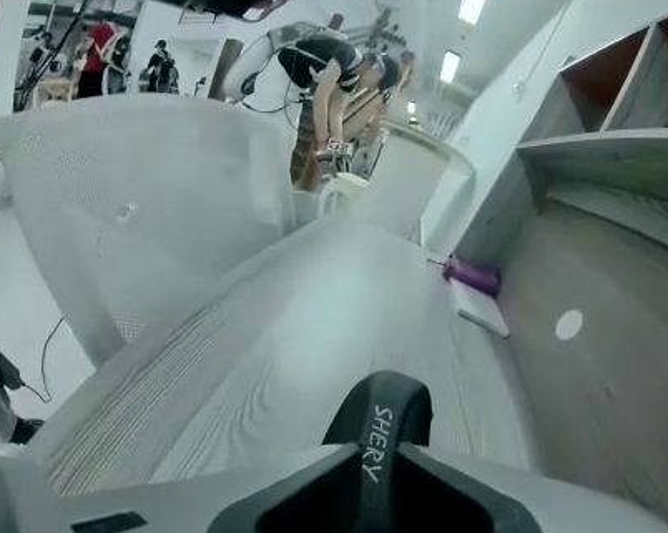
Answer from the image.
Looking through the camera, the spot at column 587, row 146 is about 228 mm away.
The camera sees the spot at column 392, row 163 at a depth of 1062 mm.
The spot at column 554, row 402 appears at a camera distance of 216 mm.
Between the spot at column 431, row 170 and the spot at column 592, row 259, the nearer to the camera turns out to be the spot at column 592, row 259.
